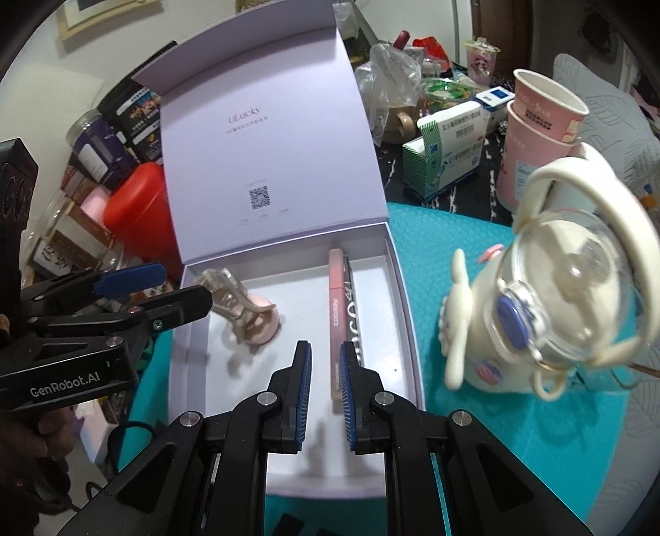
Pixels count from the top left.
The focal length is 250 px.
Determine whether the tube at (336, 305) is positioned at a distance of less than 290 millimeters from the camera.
Yes.
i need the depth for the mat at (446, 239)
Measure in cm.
25.2 centimeters.
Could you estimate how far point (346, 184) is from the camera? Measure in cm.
21.0 centimeters.
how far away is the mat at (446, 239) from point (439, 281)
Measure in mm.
50 millimeters.
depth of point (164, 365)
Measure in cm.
27.6 centimeters.
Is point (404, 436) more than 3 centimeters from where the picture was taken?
Yes.
